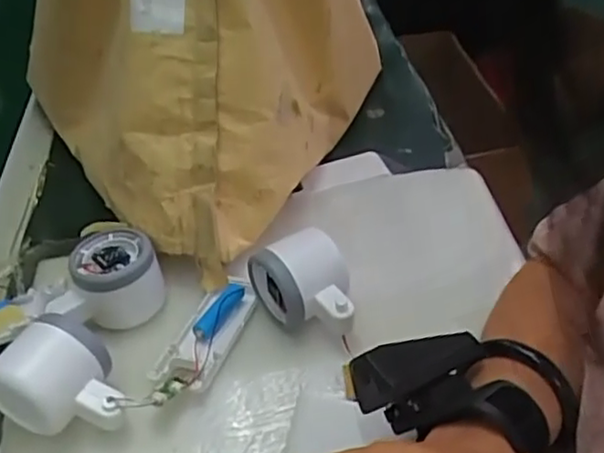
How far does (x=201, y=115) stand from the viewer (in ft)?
1.573

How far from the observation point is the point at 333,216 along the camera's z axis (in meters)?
0.560

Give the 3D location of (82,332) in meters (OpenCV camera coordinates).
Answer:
(-0.137, 0.067, 0.409)

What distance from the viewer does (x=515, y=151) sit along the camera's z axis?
37.02 inches

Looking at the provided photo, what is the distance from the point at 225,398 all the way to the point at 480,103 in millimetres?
1096

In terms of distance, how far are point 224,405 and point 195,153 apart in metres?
0.181

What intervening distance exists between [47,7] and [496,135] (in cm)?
105.9

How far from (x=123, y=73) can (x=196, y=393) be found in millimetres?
243

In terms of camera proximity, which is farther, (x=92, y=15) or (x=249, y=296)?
(x=92, y=15)

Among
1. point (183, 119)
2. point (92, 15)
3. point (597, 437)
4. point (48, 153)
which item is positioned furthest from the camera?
point (48, 153)

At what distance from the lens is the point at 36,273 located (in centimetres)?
53.7

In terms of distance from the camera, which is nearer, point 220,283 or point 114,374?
point 114,374

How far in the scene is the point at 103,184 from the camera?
0.538 m

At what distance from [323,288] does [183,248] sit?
0.379 feet

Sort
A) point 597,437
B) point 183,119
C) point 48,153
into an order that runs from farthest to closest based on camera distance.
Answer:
point 48,153 > point 183,119 > point 597,437

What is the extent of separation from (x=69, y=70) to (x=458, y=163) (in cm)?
37.5

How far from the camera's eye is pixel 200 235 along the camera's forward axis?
19.10 inches

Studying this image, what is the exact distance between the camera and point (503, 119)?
4.669 feet

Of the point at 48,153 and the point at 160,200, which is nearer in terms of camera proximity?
the point at 160,200

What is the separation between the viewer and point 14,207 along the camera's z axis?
1.940 feet

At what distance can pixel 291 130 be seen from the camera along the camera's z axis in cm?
51.6

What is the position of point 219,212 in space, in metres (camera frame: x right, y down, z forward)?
(-0.062, -0.011, 0.493)

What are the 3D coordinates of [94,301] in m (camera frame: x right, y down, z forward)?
(-0.145, 0.053, 0.457)
